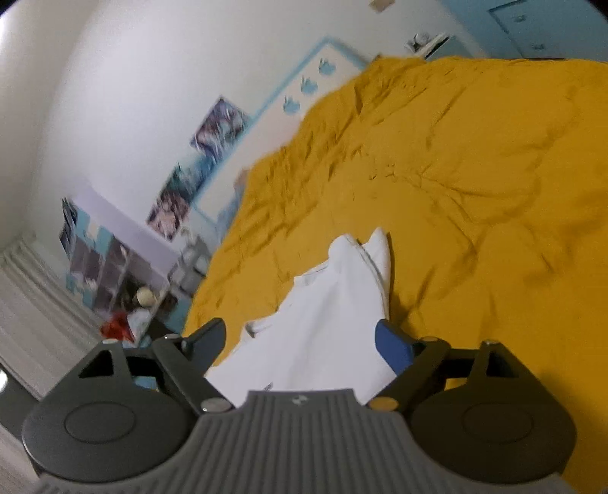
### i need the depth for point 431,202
28.9 centimeters.

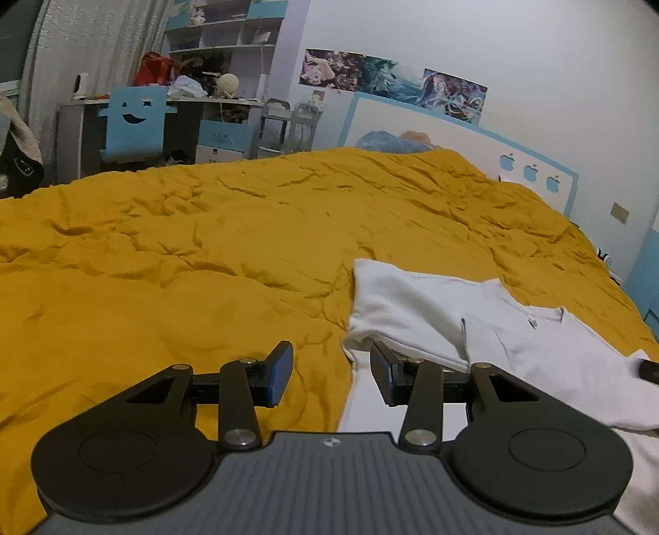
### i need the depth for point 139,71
168.0 centimeters.

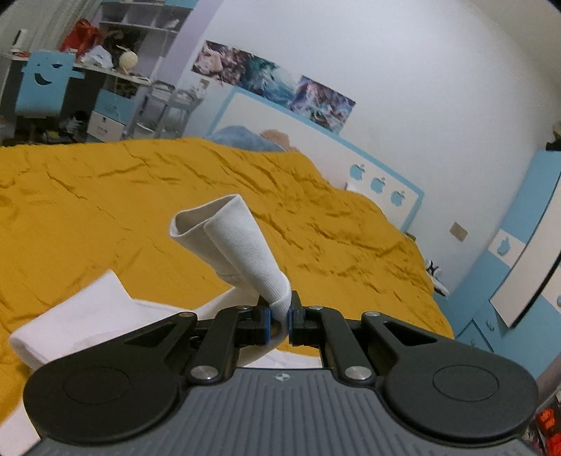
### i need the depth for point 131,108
141.2 centimeters.

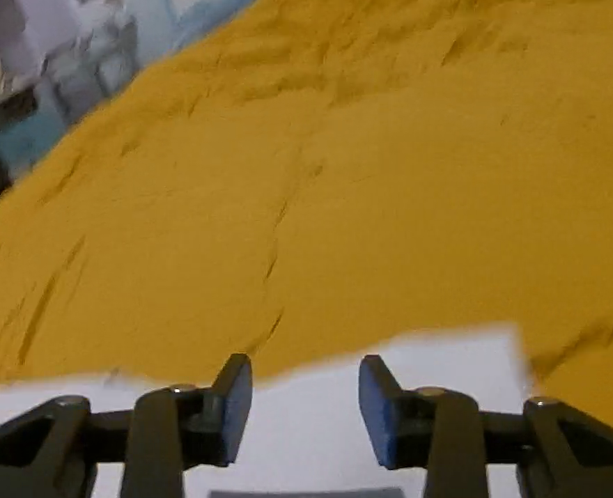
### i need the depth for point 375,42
104.6 centimeters.

